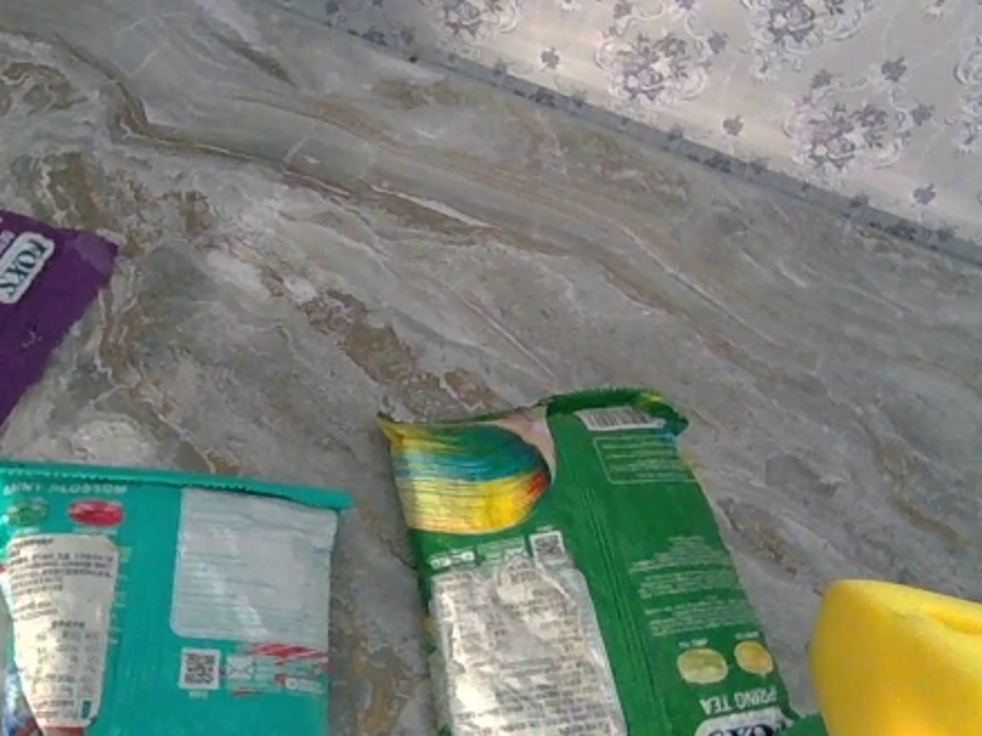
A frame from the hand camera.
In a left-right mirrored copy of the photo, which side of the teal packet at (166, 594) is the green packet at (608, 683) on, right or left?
left

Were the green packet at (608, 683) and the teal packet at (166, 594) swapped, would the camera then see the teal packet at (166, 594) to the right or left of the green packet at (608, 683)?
right

